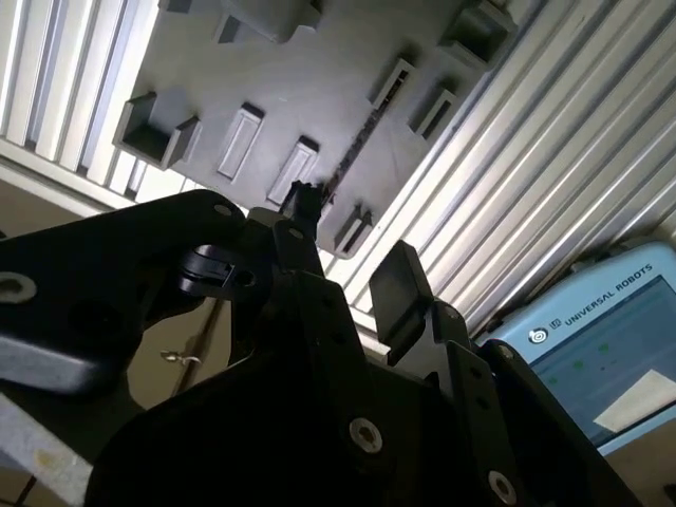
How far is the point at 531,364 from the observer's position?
0.386 m

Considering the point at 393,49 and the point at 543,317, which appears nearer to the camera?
the point at 393,49

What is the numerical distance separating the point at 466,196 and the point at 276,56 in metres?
0.182

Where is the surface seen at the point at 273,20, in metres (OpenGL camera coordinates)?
(-0.024, 0.088, -0.158)

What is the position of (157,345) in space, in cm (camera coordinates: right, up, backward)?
(-23.6, -12.3, -54.9)

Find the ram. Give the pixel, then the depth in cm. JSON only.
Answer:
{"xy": [359, 138], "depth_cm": 31.3}

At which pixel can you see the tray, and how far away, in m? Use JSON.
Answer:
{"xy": [307, 86], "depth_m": 0.296}

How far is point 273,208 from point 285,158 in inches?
1.60

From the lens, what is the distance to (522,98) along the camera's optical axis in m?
0.306

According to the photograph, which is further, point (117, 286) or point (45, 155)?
point (45, 155)

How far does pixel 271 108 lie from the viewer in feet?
0.993

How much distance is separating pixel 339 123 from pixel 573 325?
26.4 cm

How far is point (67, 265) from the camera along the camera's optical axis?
0.070m

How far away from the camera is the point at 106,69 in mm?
297

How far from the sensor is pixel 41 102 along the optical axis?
30.9 cm

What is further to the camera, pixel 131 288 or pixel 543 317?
pixel 543 317

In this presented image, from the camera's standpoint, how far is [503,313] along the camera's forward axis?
400 mm

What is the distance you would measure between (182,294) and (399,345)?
0.062 meters

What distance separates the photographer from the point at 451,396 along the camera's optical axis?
0.084m
